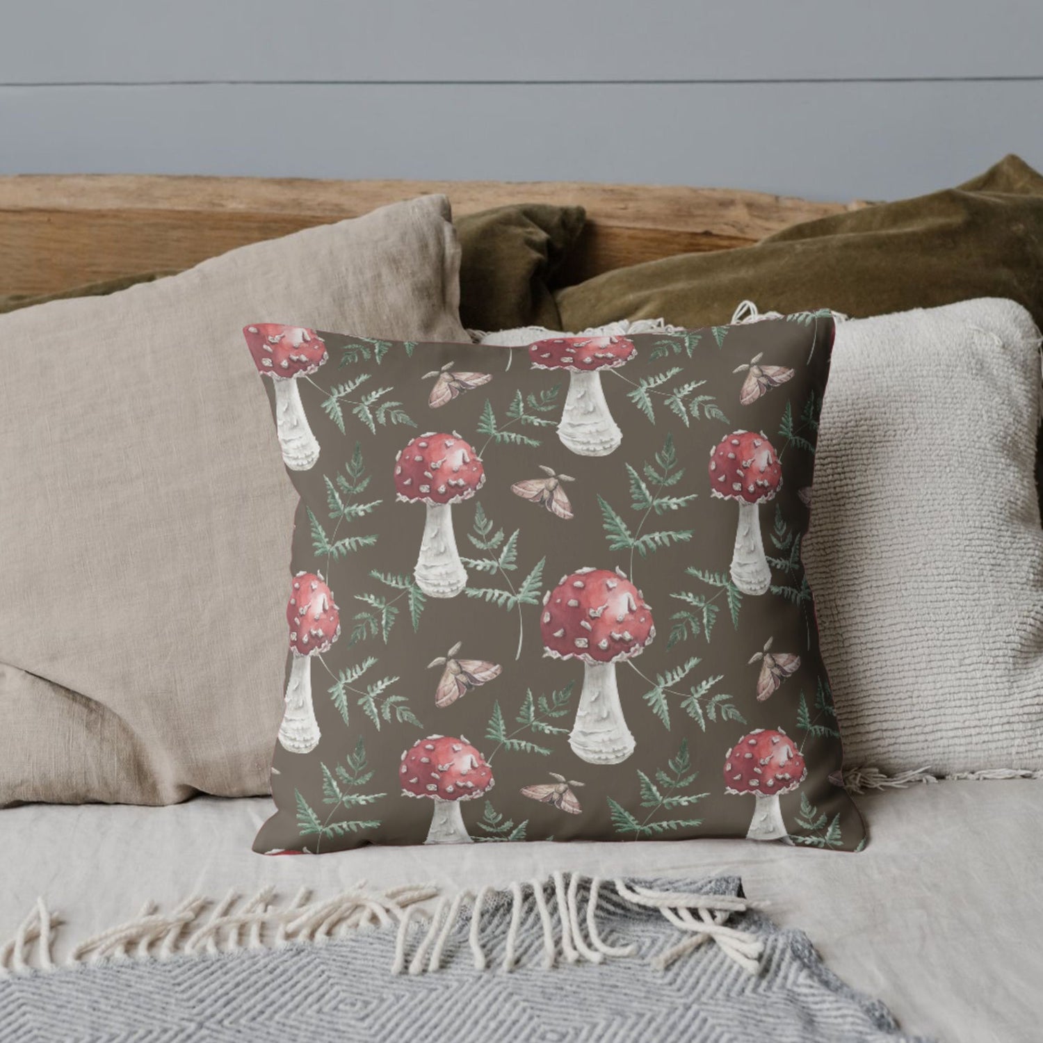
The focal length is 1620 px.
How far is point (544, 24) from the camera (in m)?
1.799
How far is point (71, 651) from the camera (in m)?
1.358
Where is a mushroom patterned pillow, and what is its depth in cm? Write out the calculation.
Pixel: (554, 588)
Edges: (291, 571), (813, 609)
Apparent span = √((813 − 291)² + (609 − 571)²) = 523 px
Actual span ≈ 40.0 cm
Depth = focal length × actual span / apparent span = 1620 × 40.0 / 523 = 123.9 cm
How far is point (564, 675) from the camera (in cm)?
122.7
